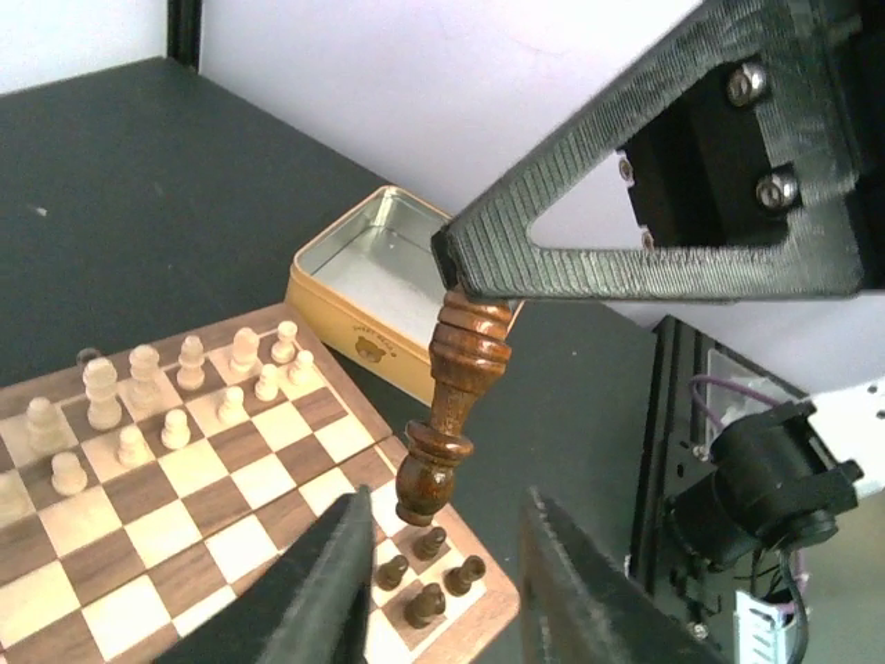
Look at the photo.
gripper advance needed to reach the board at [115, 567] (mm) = 125
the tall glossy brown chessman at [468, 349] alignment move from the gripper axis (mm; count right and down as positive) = (4, -20)
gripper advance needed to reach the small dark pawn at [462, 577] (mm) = 159
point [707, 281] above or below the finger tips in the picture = above
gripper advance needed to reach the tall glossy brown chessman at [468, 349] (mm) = 28
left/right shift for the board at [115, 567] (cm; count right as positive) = -17.3
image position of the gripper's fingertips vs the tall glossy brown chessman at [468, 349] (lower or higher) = lower
